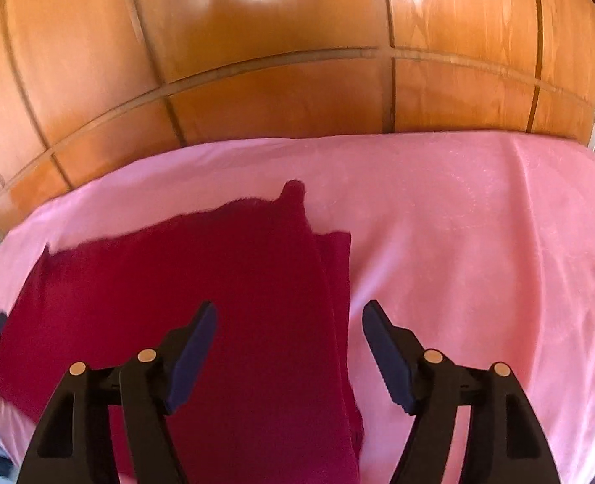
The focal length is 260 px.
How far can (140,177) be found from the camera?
40.3 cm

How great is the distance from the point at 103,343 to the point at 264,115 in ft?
1.35

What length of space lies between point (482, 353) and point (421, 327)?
0.171 feet

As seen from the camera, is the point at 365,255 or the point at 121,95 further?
the point at 121,95

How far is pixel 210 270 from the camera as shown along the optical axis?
0.21m

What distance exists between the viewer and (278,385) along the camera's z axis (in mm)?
142

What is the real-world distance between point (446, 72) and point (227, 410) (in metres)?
0.54

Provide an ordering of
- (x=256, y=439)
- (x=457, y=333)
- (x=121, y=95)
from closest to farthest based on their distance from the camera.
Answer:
(x=256, y=439)
(x=457, y=333)
(x=121, y=95)

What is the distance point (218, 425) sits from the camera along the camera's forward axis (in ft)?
0.41

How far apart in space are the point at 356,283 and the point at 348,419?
0.10m

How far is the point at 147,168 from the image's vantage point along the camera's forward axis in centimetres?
41.3

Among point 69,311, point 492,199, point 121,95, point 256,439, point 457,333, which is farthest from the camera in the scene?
point 121,95

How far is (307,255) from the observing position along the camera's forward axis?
0.21 metres

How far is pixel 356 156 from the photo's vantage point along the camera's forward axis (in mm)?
326

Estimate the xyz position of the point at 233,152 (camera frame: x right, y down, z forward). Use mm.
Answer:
(-105, -148, 405)

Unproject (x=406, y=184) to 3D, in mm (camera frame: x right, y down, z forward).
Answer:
(123, -65, 272)

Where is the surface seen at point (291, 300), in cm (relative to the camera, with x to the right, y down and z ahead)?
(-0.4, 4.2, 18.2)

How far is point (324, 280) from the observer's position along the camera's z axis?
192 millimetres

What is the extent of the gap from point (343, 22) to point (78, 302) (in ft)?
1.70

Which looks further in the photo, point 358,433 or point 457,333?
point 457,333

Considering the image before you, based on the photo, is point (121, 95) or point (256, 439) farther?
point (121, 95)

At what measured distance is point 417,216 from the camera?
0.24 meters

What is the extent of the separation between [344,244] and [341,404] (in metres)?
0.13
